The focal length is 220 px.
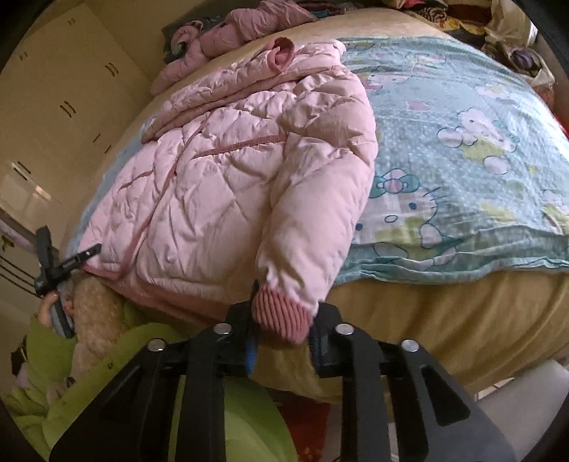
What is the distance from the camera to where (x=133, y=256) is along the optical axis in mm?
238

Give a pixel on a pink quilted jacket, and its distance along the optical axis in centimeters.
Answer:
(212, 185), 21.7 centimeters

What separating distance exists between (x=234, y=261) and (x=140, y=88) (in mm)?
3191

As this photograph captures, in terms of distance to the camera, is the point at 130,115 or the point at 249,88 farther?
the point at 130,115

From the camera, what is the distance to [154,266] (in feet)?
0.670

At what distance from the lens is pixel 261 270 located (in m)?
0.097

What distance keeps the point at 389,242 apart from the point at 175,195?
0.234 meters

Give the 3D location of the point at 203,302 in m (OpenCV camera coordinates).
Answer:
(-0.068, 0.060, 0.173)

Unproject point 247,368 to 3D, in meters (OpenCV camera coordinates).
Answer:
(-0.011, 0.044, 0.060)

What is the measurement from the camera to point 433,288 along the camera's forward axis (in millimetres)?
125

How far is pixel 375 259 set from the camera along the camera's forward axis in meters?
0.150

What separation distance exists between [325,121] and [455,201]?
13.8 centimetres

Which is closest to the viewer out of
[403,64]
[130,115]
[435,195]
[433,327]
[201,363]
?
[201,363]

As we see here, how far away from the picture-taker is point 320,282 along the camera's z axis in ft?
0.308

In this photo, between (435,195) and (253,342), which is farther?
(435,195)

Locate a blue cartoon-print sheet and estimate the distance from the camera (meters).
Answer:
(462,160), 0.151 meters

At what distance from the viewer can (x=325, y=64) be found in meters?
0.280

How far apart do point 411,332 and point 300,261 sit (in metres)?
0.104

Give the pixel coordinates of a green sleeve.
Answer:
[107,373]

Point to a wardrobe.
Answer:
[53, 107]

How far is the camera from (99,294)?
27.6 centimetres
